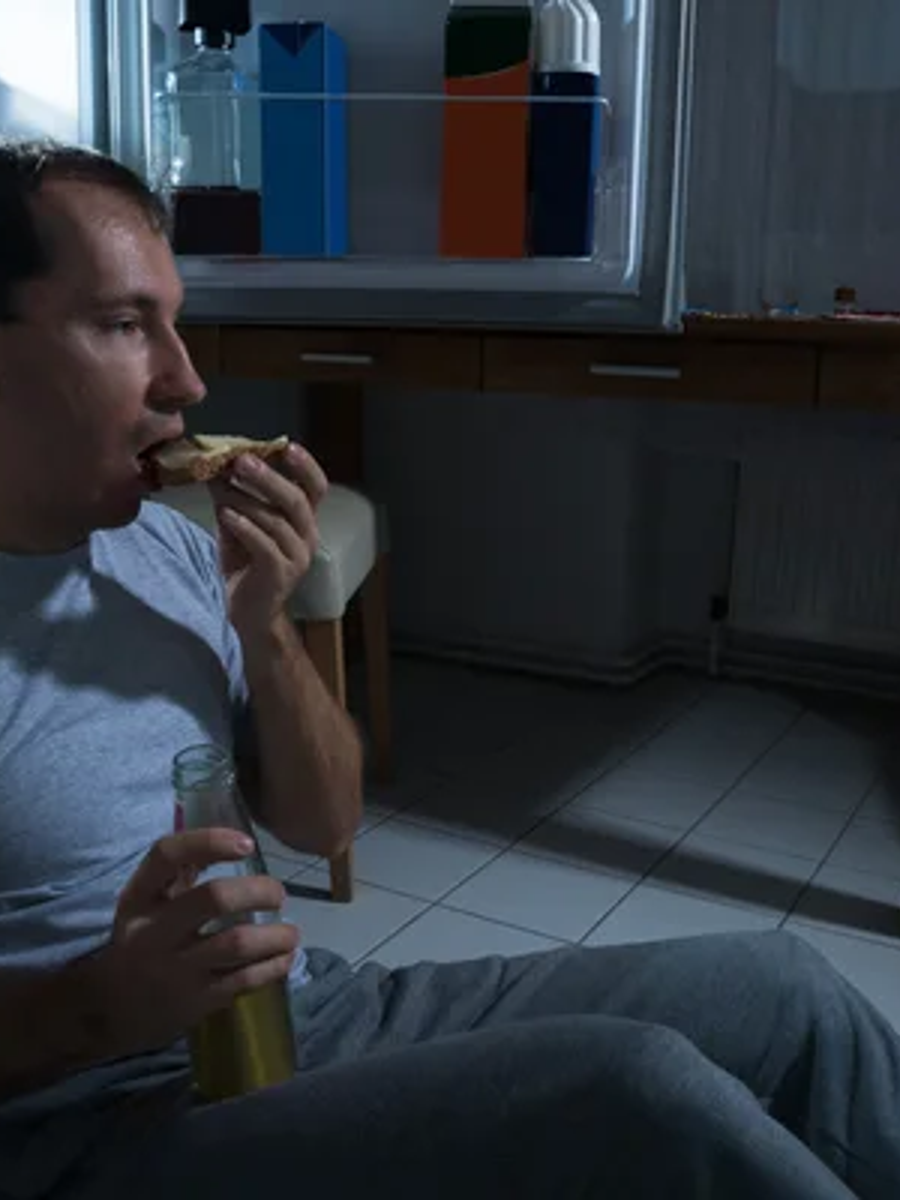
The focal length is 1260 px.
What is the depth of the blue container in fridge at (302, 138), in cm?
152.5
